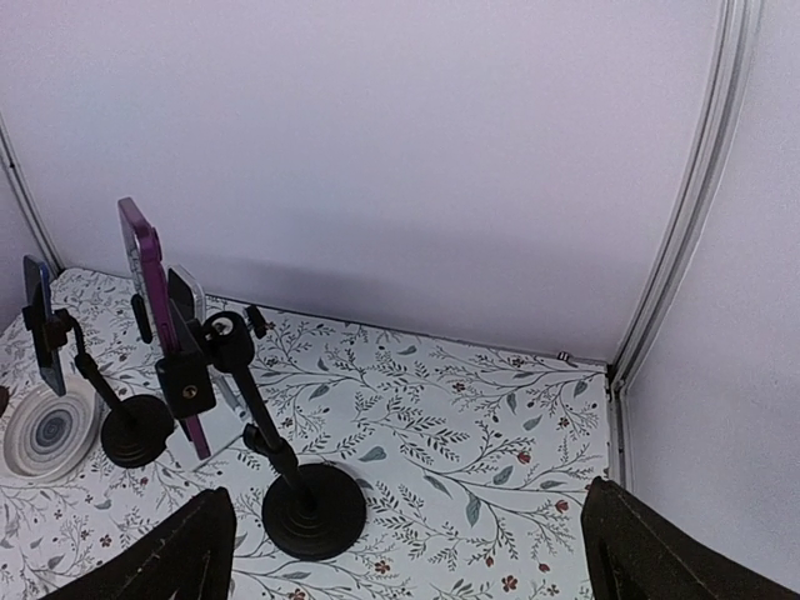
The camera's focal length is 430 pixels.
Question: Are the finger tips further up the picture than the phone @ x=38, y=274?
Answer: no

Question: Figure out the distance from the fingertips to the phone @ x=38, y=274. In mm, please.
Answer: ~417 millimetres

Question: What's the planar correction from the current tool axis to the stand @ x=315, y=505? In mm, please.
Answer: 88 millimetres left, then 273 millimetres down

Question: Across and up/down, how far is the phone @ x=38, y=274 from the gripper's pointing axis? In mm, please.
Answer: 349 millimetres left, then 22 millimetres down

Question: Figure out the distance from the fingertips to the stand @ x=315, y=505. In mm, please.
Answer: ~353 millimetres

